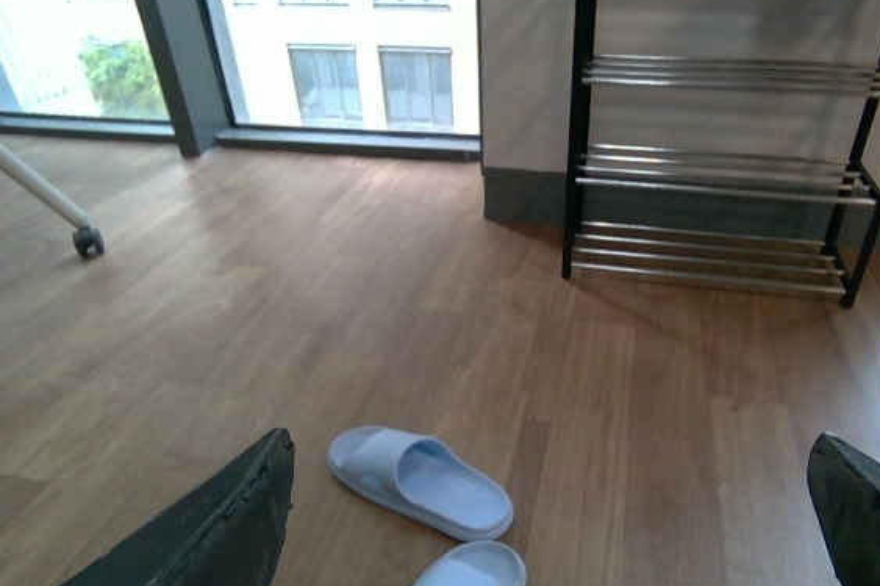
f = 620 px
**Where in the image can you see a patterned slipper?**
Not in view.

